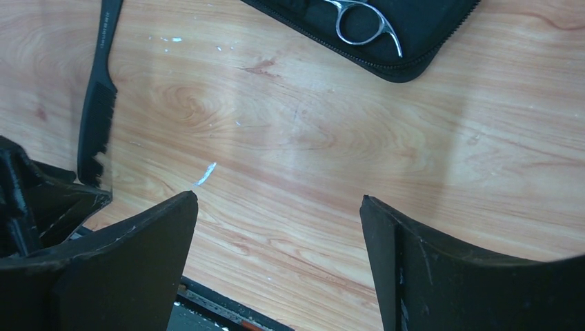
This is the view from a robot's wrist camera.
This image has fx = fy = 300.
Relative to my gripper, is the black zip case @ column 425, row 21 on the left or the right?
Right.
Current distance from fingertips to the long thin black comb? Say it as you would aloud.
Twenty-one centimetres.
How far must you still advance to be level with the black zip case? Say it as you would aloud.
Seven centimetres.
